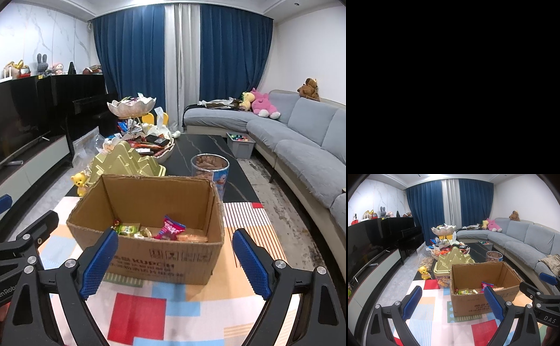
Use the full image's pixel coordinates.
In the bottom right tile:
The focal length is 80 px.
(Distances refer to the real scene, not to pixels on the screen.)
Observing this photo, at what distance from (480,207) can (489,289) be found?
2.945 m

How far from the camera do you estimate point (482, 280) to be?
13.88 inches

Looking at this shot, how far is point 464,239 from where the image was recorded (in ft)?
6.231

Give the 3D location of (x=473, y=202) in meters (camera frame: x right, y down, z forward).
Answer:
(0.663, -2.018, 2.077)

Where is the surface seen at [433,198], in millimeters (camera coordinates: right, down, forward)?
(-622, -2058, 1880)

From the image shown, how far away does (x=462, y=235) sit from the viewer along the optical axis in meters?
1.849

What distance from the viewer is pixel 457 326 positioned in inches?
9.04

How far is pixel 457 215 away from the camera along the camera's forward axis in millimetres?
2286

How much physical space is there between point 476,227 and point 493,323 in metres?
2.193

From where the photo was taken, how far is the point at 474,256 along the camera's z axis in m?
0.703

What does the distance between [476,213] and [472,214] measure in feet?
0.456

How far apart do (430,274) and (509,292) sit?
45.5 centimetres

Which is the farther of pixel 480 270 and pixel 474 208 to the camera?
pixel 474 208

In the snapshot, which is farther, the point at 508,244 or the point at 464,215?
the point at 464,215

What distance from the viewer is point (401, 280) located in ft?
3.678

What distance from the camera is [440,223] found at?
233.2 centimetres

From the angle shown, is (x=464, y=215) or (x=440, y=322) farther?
(x=464, y=215)
